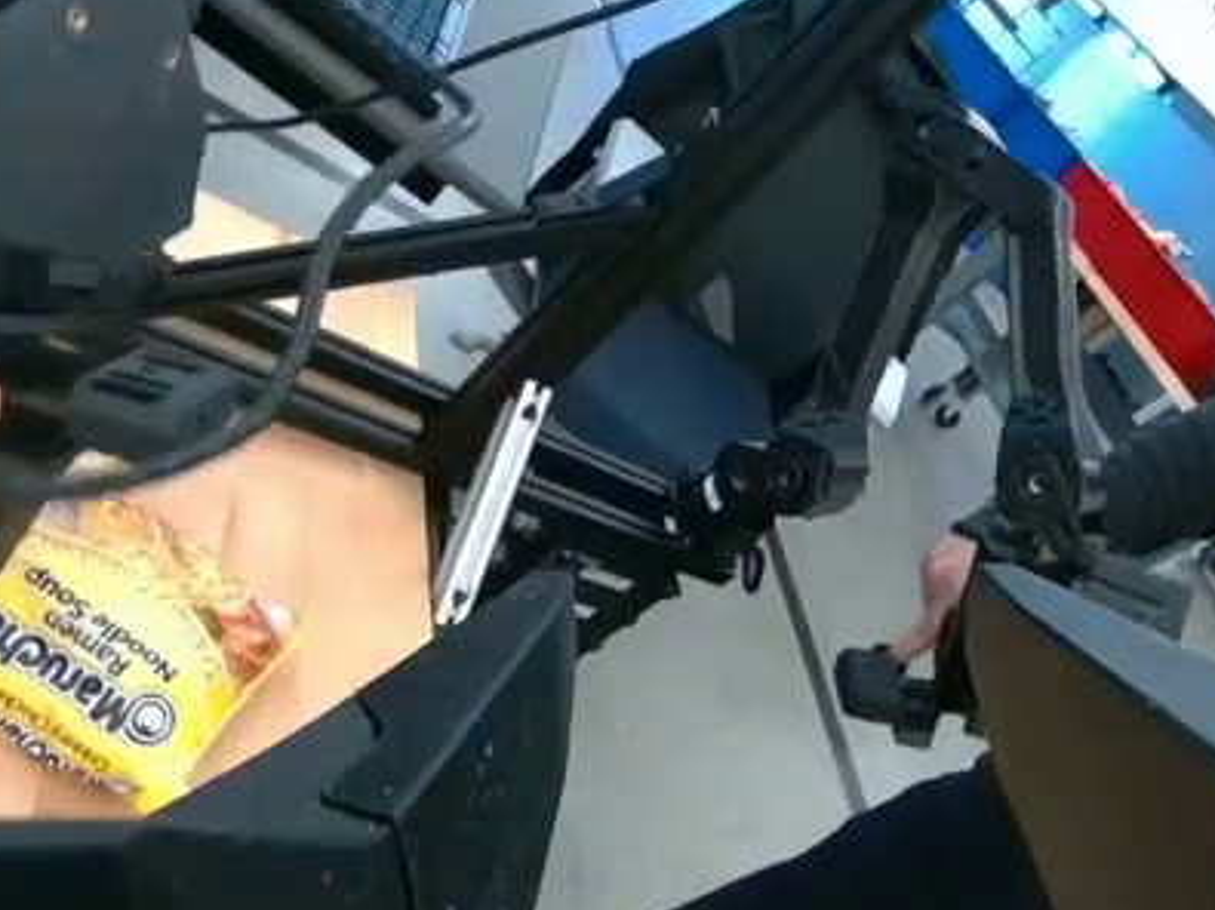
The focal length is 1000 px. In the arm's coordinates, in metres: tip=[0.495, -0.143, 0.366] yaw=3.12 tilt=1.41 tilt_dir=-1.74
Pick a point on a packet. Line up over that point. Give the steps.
Packet: pixel (47, 668)
Going straight down, the gripper lands: below the picture
Gap right in the picture ≈ -0.048 m
Gap up in the picture ≈ 0.185 m
Picture right, in the arm's axes = (cos(yaw), sin(yaw)) = (cos(3.12), sin(3.12)) = (-1.000, 0.022)
Picture up, in the arm's axes = (-sin(yaw), cos(yaw)) = (-0.022, -1.000)
Move = gap right × picture right + gap up × picture up = -0.048 × (-1.000, 0.022) + 0.185 × (-0.022, -1.000) = (0.044, -0.186) m
Target = tip + move = (0.495, -0.143) + (0.044, -0.186) = (0.539, -0.329) m
Length of the move = √(0.044² + (-0.186)²) = 0.191 m
Lined up before the move (within 0.02 m)? 0.191 ≥ 0.02, so no
